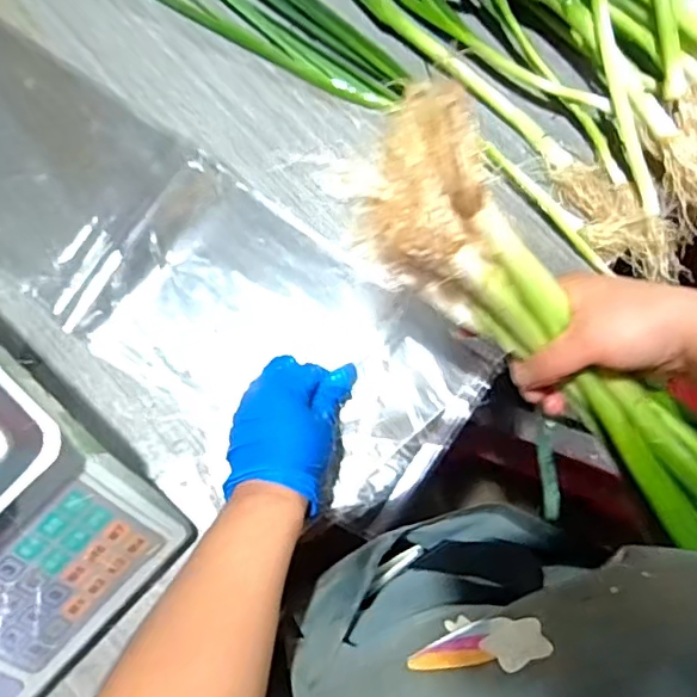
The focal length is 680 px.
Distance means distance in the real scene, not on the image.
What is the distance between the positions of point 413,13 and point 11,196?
1.232 ft

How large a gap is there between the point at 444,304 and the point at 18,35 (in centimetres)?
46.5

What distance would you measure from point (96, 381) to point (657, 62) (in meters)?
0.52

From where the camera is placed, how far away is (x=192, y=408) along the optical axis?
52.9cm

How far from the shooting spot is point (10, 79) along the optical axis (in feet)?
1.93

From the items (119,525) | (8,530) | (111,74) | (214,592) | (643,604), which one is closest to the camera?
(643,604)

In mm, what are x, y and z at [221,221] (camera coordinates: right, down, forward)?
(-104, -104, 561)

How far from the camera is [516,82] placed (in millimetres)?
599

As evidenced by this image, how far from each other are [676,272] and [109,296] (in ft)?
1.51

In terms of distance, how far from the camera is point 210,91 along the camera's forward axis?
1.942 ft

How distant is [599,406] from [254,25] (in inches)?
17.48

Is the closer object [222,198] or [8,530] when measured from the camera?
[8,530]

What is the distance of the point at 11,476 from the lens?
395mm

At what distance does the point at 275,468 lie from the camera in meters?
0.44

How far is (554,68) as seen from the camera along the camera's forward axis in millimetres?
603

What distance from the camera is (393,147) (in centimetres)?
38.1

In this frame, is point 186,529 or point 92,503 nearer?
point 92,503

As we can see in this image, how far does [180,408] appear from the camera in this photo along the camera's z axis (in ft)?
1.73

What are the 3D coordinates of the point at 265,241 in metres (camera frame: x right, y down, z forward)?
(-0.068, -0.087, 0.558)

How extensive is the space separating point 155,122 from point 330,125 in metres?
0.15

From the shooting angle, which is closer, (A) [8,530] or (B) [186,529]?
(A) [8,530]

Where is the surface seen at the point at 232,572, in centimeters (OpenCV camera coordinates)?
(-6.3, 12.1, 37.1)

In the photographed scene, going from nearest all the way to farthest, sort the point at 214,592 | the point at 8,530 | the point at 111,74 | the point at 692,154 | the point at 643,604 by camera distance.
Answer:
the point at 643,604 < the point at 214,592 < the point at 8,530 < the point at 692,154 < the point at 111,74
